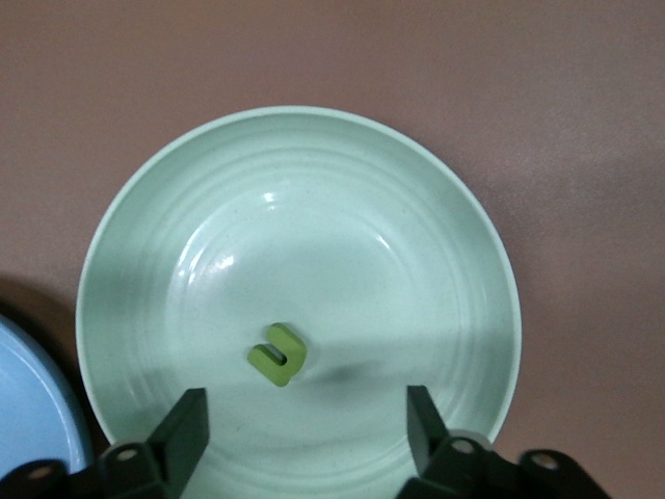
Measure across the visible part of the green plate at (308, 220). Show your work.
True size ≈ 19.4 cm
Edge pixels: (78, 303), (517, 303)
Size in the image = 517 - 78 = 439 px
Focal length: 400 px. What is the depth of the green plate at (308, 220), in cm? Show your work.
Distance from the camera = focal length · true size / size in the image = 400 · 19.4 / 439 = 17.7 cm
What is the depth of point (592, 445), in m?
0.196
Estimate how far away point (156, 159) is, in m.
0.176
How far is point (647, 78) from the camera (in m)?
0.185
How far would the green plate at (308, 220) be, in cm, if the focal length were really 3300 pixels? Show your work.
Distance from the camera = focal length · true size / size in the image = 3300 · 19.4 / 439 = 145.8 cm
